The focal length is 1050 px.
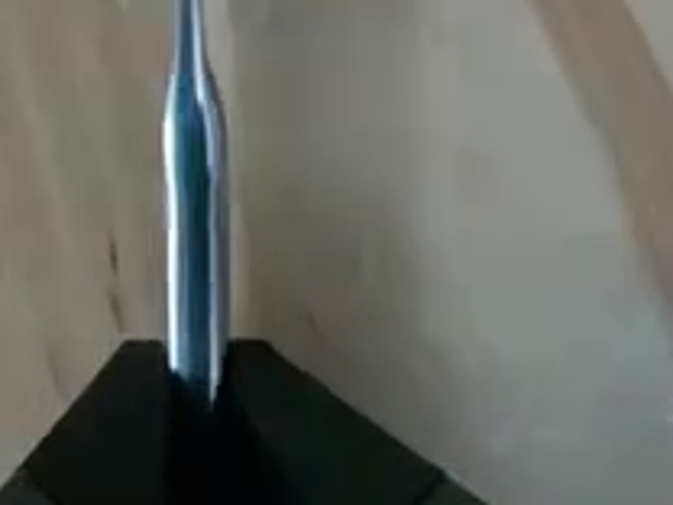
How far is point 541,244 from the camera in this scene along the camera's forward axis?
10.2cm

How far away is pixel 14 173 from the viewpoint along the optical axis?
0.319 feet

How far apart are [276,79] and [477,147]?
1.9cm

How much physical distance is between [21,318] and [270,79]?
3.3 centimetres

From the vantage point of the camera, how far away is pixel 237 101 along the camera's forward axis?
99 millimetres

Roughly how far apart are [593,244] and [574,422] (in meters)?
0.016

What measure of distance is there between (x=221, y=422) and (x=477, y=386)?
24mm

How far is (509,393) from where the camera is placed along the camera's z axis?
0.102 metres

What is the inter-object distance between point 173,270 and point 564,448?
3.9 cm

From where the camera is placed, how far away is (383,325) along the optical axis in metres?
0.101

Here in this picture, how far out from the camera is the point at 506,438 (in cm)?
10.2

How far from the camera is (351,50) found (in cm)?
10.0

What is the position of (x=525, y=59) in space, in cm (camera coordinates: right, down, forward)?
(1.7, -1.8, 10.2)

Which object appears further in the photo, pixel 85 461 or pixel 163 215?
pixel 163 215

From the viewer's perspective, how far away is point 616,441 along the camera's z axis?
0.103 metres

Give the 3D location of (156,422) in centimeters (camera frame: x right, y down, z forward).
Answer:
(-1.4, 1.3, 8.3)

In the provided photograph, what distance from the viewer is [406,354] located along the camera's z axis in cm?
10.1

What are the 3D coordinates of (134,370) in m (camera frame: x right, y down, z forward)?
(-0.018, 0.011, 0.093)

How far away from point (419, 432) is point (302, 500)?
0.030 m
